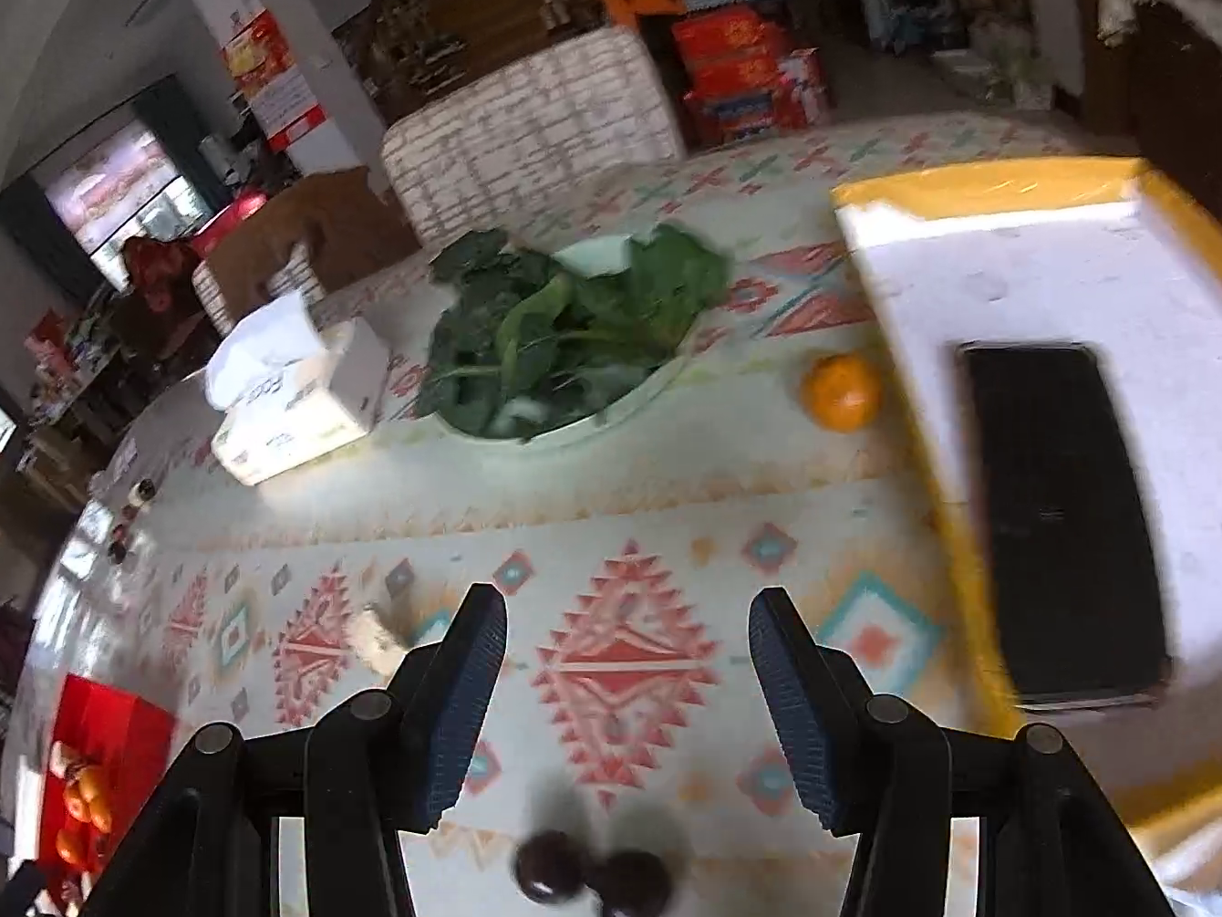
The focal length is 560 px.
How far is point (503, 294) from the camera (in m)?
0.280
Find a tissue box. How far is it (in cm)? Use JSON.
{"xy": [311, 409], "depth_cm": 33.2}
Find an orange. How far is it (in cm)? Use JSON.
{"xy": [843, 384], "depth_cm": 20.7}
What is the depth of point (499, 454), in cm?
29.8
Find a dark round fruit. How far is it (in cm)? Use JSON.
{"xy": [549, 866], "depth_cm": 13.7}
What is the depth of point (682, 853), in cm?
14.7
